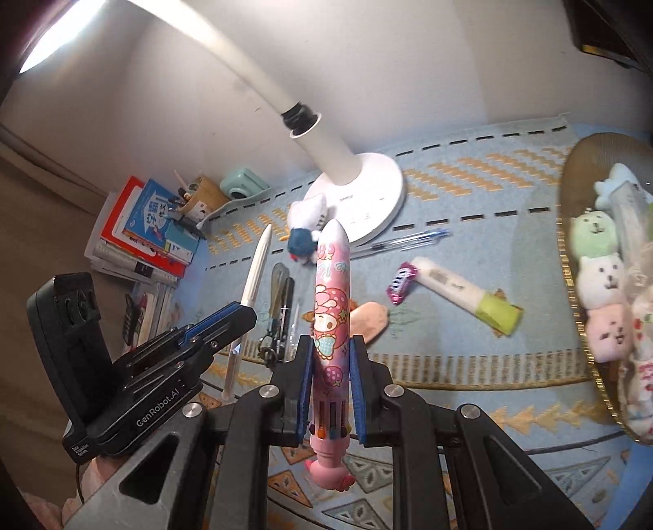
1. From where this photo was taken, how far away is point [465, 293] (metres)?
0.201 m
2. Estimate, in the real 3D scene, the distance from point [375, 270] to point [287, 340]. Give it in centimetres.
13.9 cm
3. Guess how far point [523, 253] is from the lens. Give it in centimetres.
18.9 cm
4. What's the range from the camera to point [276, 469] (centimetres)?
24.2 cm
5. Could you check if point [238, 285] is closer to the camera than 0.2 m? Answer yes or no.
no
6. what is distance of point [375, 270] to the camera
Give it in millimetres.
276 mm
